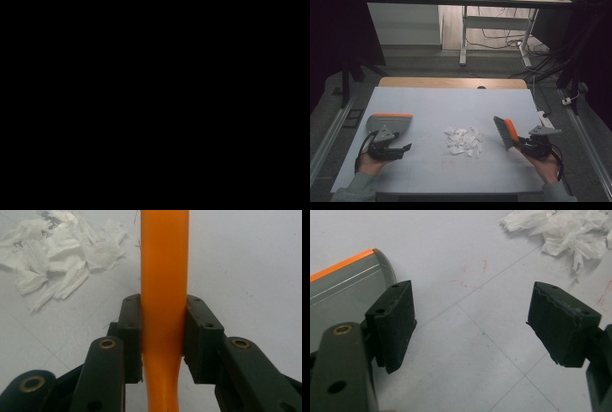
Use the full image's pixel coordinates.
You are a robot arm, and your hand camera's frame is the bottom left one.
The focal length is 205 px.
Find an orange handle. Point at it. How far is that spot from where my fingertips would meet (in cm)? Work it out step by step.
Where the fingertips would meet: pixel (159, 311), depth: about 11.2 cm
Orange handle: pixel (163, 258), depth: about 8.8 cm
Forward = object depth - fingertip depth = 8.8 - 11.2 = -2.4 cm
Right of the fingertips: about 0.0 cm
Down from the fingertips: about -2.4 cm
Straight-line distance = sqrt(forward^2 + right^2 + down^2) = sqrt((-2.4)^2 + 0.0^2 + (-2.4)^2) = 3.4 cm
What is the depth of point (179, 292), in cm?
9.0
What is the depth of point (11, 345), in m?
0.185
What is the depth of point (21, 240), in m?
0.266
